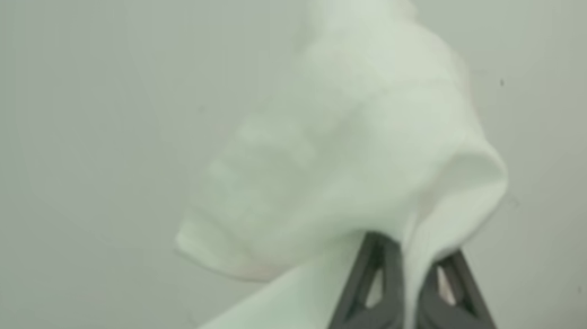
> Is the spot at pixel (31, 26) more than 40 centimetres from where the picture was taken?
A: No
B: Yes
B
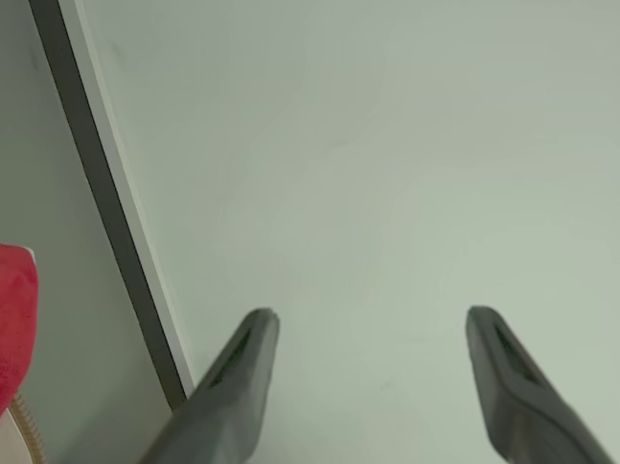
> Is the spot at pixel (407, 101) more than 100 centimetres from where the picture was taken?
A: No
B: Yes
A
